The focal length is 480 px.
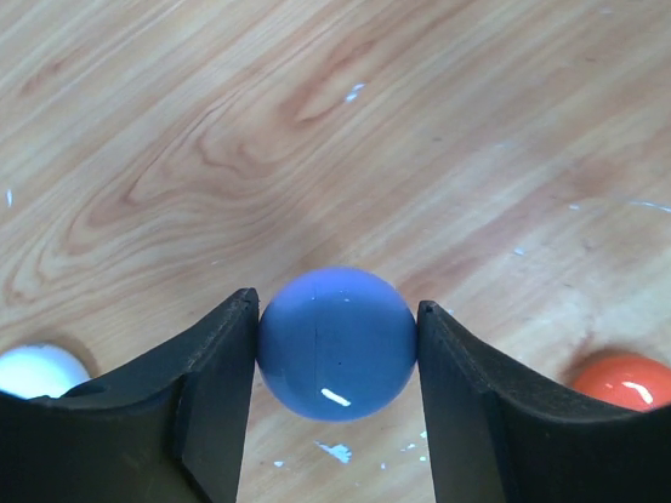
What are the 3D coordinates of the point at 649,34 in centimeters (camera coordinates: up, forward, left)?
(8.9, 19.0, -12.9)

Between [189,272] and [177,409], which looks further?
[189,272]

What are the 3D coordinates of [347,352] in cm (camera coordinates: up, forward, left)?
(-2.8, 13.1, -0.3)

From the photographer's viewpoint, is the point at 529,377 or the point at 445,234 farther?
the point at 445,234

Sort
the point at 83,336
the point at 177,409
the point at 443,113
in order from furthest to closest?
the point at 83,336, the point at 443,113, the point at 177,409

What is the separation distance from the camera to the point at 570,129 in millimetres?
196

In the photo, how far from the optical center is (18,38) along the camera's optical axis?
0.213m

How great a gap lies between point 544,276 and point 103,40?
22.0 centimetres

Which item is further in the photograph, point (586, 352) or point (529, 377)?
point (586, 352)

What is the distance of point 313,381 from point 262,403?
0.094 m

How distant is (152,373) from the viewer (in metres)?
0.084

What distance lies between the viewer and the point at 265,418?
21.6cm

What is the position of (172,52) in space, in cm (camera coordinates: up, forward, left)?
(8.8, 20.7, 7.2)

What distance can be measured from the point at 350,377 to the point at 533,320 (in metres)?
0.108

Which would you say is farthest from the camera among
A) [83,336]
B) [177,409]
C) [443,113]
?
[83,336]

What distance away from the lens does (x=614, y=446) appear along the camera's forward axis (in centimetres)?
4.4

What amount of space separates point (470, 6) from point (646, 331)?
0.514 feet

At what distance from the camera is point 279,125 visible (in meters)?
0.206

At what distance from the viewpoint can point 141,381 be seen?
8.0cm

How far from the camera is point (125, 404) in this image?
0.209 ft

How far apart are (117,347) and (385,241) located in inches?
5.22

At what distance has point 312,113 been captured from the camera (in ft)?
0.670

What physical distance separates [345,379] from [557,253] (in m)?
0.120
